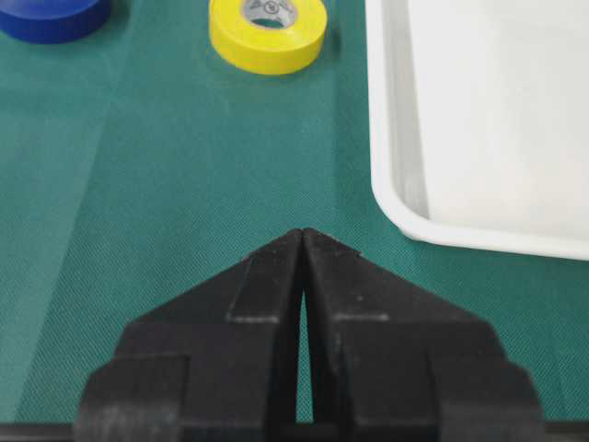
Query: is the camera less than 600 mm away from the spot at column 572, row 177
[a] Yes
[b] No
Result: a
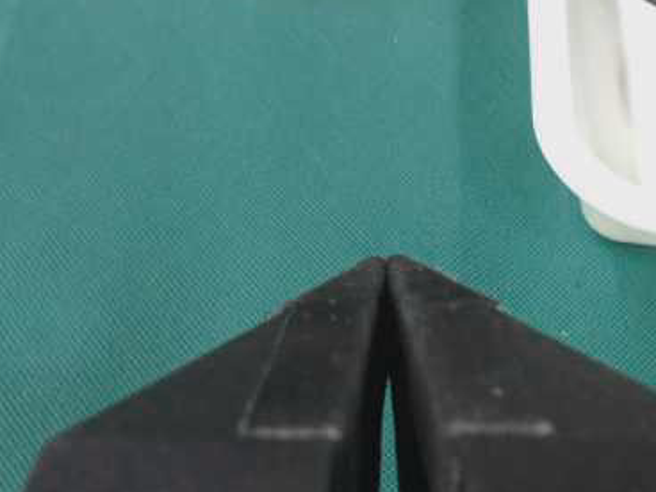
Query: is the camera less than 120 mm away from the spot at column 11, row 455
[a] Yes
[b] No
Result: b
